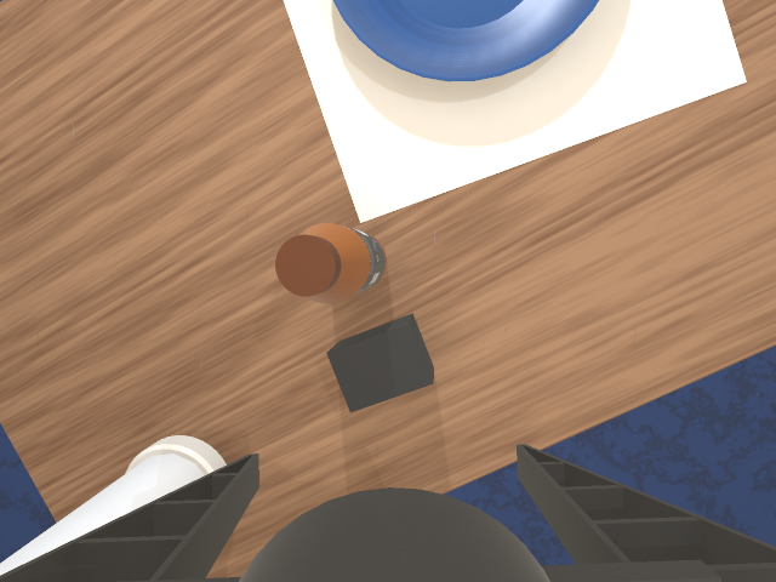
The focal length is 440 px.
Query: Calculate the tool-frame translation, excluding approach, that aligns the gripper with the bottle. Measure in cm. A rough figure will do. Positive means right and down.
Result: [-3, -7]
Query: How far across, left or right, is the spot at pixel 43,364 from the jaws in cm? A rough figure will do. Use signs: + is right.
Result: -31
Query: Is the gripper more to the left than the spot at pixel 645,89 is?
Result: yes
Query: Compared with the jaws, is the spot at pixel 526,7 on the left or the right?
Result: right
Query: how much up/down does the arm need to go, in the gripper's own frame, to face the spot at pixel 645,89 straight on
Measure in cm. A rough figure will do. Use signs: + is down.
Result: -20
